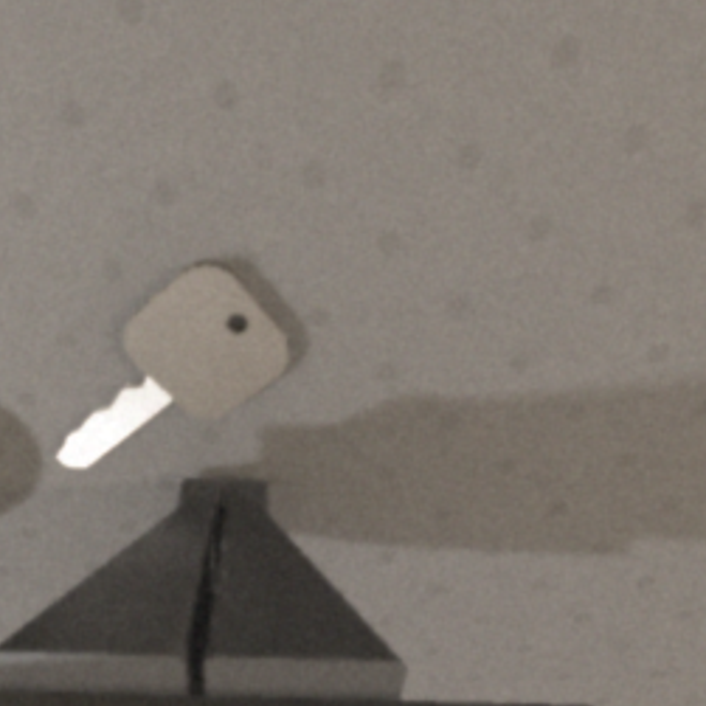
The camera is separated from the key @ (189, 355) by 108mm.
Measured from the camera, the farther of the spot at pixel (496, 119) and the spot at pixel (670, 369) is the spot at pixel (670, 369).
Along the camera's viewing axis, the spot at pixel (296, 229) is 105mm out.
From the viewpoint of this photo, the spot at pixel (327, 392) is 119mm away.
